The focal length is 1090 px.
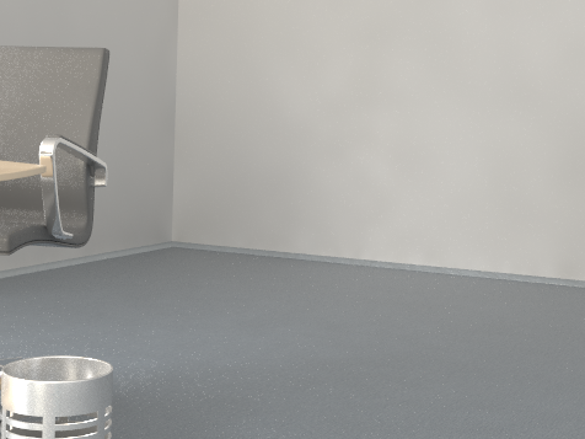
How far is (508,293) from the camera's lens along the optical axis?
18.0ft

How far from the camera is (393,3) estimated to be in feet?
20.0

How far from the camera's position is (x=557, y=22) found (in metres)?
5.73

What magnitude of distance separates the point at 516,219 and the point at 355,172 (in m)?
0.96

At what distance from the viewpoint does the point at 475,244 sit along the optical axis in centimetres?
602

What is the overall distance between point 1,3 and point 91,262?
1.54 meters

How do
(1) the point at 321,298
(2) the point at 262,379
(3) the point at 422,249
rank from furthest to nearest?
(3) the point at 422,249
(1) the point at 321,298
(2) the point at 262,379

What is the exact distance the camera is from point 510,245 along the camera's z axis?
5934mm

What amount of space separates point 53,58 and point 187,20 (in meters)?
3.47

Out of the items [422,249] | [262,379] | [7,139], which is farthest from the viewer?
[422,249]

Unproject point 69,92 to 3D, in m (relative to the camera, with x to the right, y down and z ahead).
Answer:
(-0.68, -0.38, 3.28)

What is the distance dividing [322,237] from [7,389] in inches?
175

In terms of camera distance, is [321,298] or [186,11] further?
[186,11]

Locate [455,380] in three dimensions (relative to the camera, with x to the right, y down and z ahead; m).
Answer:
(0.54, 0.53, 3.65)

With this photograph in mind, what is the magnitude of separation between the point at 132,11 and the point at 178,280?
68.6 inches

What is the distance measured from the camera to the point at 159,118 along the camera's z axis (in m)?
6.63

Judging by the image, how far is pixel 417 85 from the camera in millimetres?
6090

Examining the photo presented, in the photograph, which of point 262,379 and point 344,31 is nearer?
point 262,379

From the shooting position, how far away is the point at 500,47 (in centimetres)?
587

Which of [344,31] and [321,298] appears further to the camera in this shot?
[344,31]

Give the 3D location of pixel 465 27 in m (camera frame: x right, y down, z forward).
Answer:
(0.95, -1.05, 5.94)

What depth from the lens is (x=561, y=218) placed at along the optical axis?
19.0 feet

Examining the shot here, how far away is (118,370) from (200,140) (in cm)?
326
